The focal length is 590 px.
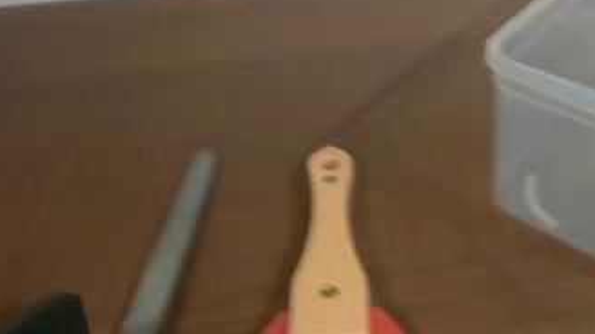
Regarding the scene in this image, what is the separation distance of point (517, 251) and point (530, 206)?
0.024 meters

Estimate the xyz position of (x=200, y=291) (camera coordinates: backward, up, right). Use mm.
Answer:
(-302, -60, -46)

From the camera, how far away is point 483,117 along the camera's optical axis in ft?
1.241

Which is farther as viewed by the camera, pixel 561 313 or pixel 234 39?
pixel 234 39

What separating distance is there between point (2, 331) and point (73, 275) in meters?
0.251

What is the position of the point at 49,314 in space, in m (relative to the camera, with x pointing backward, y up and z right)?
(-0.093, -0.021, -0.035)

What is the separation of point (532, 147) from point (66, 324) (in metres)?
0.222

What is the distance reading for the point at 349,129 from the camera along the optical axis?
0.385 metres

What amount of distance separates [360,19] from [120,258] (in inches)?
11.47

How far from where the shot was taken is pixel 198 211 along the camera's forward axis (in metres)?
0.342

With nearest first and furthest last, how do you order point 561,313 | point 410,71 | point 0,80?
point 561,313
point 410,71
point 0,80

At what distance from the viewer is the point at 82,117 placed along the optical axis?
43.4cm

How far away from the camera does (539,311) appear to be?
10.45 inches

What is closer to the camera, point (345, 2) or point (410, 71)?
point (410, 71)

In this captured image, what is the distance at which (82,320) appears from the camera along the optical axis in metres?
0.103

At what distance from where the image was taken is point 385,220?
0.320 meters

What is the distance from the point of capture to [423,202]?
0.327m

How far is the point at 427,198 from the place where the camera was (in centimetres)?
32.8

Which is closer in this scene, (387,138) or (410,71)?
(387,138)

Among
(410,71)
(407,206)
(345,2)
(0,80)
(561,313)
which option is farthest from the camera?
(345,2)

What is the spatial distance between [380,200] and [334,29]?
0.213 metres

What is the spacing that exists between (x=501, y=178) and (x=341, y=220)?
85mm

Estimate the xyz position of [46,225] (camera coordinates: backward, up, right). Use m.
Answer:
(-0.352, -0.032, -0.138)
